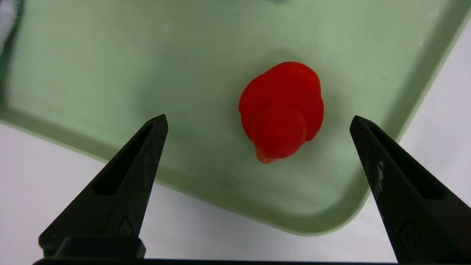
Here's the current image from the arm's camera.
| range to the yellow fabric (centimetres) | Yellow fabric not found. |
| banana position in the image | Not in this picture. |
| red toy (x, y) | (283,106) |
